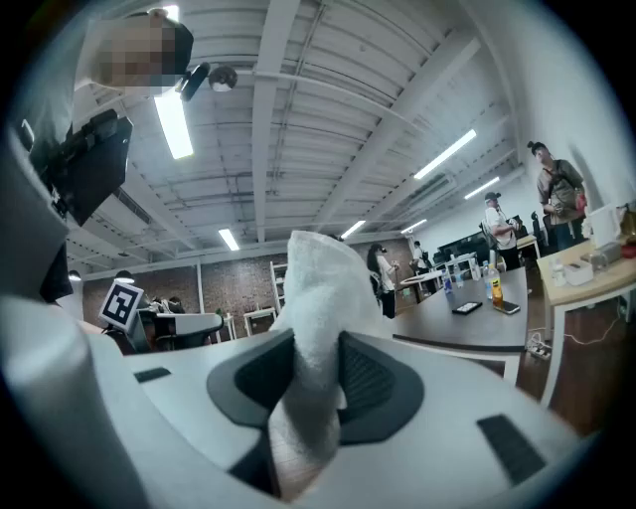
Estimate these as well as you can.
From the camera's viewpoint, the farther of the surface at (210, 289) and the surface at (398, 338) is the surface at (210, 289).
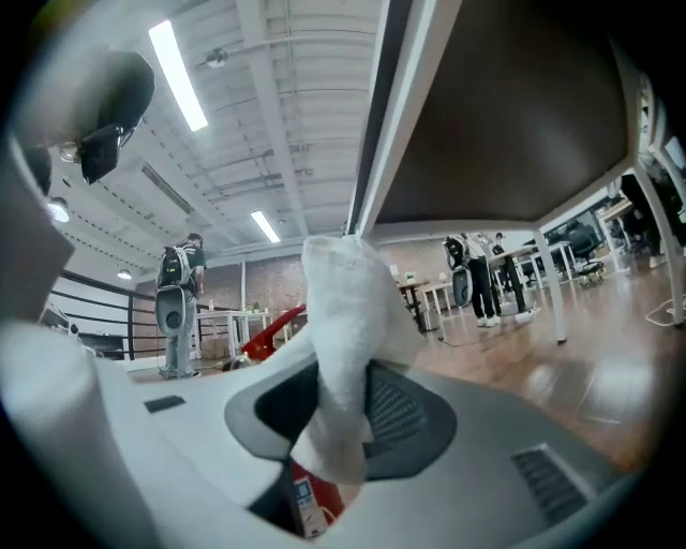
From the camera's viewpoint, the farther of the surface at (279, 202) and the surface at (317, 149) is the surface at (279, 202).
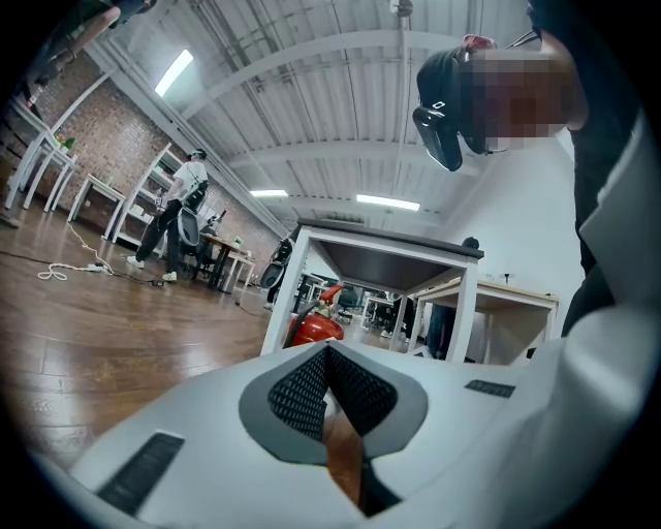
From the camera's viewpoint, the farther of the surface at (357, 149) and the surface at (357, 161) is the surface at (357, 161).
